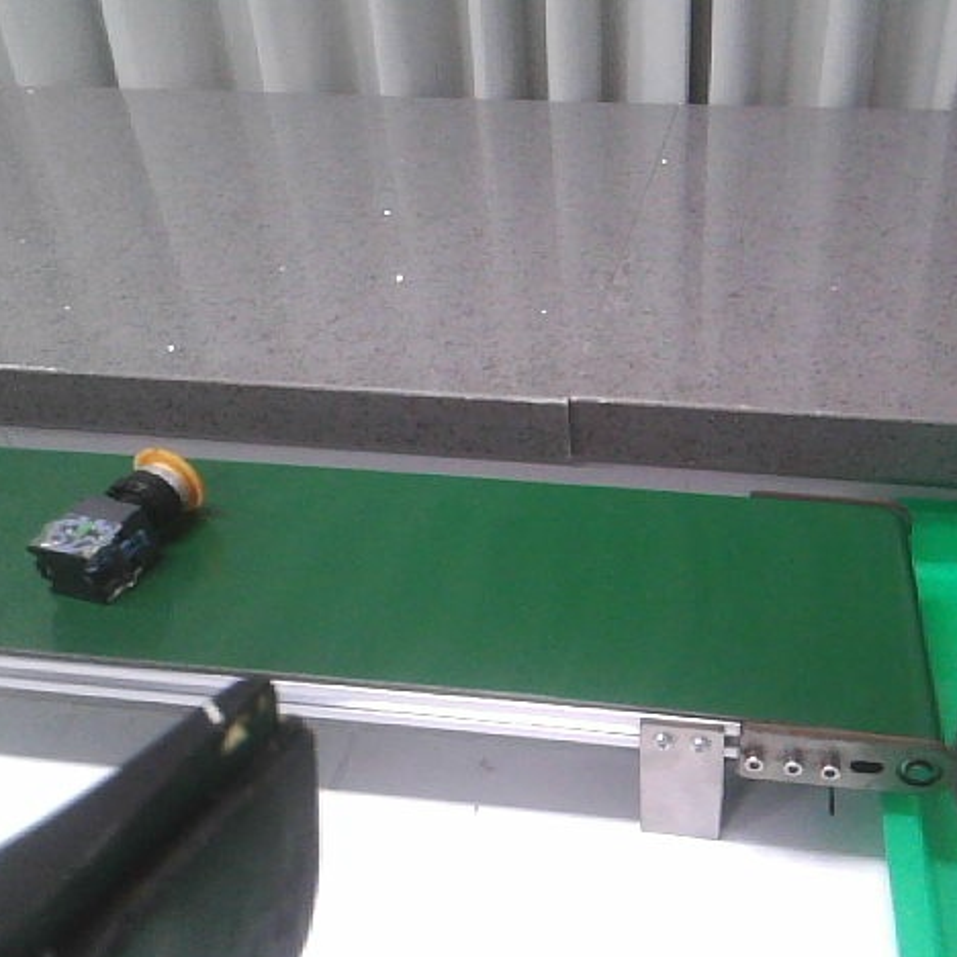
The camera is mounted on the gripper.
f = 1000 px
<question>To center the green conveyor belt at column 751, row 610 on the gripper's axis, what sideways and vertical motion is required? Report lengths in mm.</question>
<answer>Go 58 millimetres right and 145 millimetres down.</answer>
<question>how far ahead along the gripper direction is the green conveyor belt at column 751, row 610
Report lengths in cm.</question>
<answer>About 29.5 centimetres, forward only.</answer>
